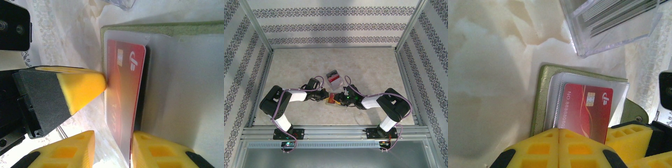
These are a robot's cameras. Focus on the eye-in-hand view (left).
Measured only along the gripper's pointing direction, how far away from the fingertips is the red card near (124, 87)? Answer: about 0.017 metres
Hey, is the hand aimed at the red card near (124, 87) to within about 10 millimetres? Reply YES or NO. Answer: NO
